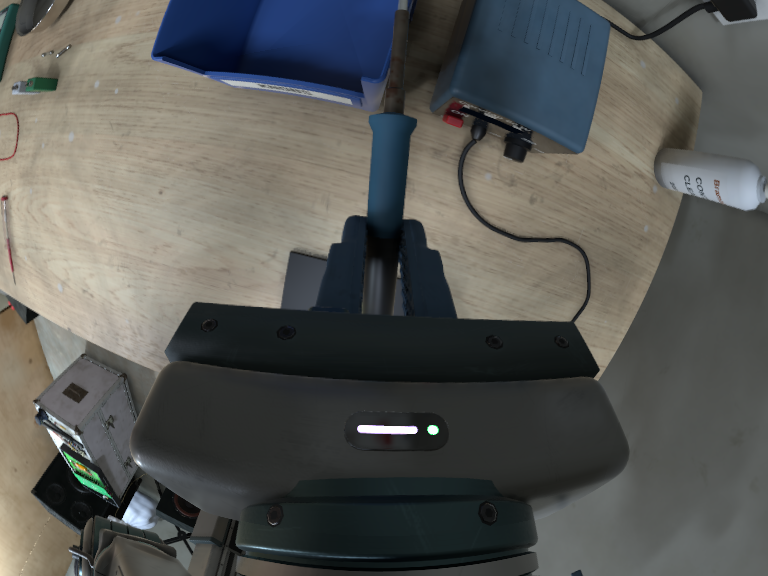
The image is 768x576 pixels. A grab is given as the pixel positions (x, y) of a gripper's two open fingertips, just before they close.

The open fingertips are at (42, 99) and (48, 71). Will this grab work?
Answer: Yes

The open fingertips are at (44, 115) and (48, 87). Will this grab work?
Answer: No

